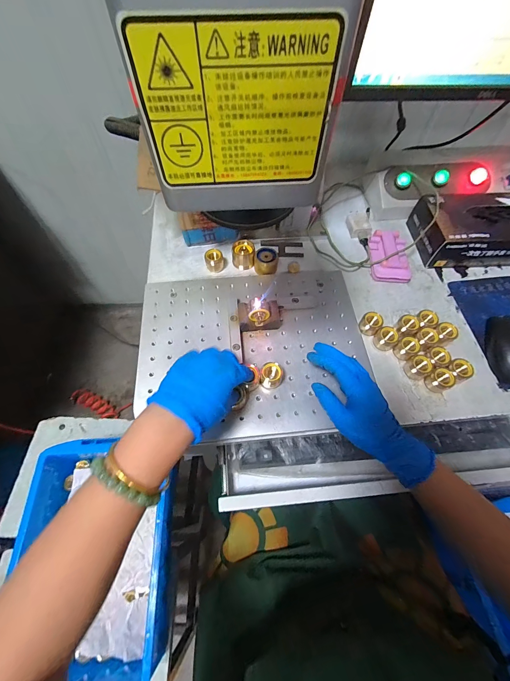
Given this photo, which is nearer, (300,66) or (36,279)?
(300,66)

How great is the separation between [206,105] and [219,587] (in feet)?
1.738

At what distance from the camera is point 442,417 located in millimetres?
398

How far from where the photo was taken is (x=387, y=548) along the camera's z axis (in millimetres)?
441

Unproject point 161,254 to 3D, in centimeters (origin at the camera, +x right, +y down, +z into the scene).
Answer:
(-17.1, -15.9, 52.6)

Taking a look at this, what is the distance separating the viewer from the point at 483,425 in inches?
17.68

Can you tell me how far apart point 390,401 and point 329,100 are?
378mm

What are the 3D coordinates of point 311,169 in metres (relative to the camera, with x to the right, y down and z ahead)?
(0.032, -0.097, 0.163)

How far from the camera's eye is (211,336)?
0.441 m

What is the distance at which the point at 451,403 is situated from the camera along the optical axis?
0.406 metres

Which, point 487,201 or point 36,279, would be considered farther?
point 36,279

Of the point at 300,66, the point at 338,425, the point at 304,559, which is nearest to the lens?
the point at 300,66

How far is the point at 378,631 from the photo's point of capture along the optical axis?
36.0 centimetres

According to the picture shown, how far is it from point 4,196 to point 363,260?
1005 millimetres

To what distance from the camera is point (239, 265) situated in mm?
511

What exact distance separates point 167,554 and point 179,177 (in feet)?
2.048

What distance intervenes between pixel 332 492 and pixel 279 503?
2.84 inches

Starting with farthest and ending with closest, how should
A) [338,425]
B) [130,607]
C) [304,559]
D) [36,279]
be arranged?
[36,279]
[130,607]
[304,559]
[338,425]

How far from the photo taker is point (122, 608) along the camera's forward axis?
0.469 metres

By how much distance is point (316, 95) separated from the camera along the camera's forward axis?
0.433 ft

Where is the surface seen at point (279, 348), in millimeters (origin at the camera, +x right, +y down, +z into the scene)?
(38, 12, 433)

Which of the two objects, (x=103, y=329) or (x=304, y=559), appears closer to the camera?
(x=304, y=559)

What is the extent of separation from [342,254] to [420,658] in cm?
57.8
